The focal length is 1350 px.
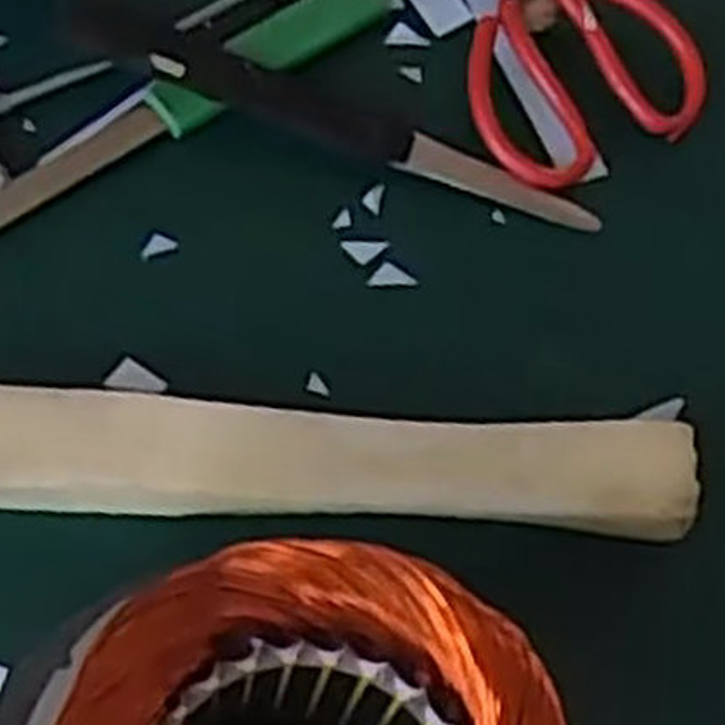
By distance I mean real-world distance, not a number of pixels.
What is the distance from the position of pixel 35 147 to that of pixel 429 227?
0.169 metres

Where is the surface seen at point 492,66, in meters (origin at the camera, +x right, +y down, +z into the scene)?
(0.056, -0.128, 0.599)

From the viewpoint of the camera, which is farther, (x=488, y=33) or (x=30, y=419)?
(x=488, y=33)

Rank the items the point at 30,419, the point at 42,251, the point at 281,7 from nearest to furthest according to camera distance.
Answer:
the point at 30,419, the point at 42,251, the point at 281,7

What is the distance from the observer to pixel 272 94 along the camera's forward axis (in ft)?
1.915

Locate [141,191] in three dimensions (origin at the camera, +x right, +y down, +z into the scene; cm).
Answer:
(-9.2, -7.1, 55.9)

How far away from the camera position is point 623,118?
1.964 feet

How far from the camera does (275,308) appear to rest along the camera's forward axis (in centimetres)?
55.3

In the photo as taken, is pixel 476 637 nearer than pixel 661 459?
Yes

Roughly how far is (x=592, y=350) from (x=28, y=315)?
0.769 feet

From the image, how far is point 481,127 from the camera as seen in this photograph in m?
0.594

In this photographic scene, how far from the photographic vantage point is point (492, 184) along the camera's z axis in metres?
0.581

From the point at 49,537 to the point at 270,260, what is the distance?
14.7 centimetres

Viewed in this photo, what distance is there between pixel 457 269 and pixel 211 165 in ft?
0.367

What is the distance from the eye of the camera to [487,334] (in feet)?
1.869

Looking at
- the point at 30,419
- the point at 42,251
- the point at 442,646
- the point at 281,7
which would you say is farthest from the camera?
the point at 281,7

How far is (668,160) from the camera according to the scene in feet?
1.946

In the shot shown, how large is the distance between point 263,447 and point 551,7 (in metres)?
0.250

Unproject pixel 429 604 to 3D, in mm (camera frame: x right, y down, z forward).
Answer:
(18, 65, 358)

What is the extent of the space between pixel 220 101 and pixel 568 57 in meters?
0.154

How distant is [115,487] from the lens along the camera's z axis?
0.475 metres

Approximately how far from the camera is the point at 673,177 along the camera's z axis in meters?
0.590

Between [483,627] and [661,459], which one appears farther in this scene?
[661,459]
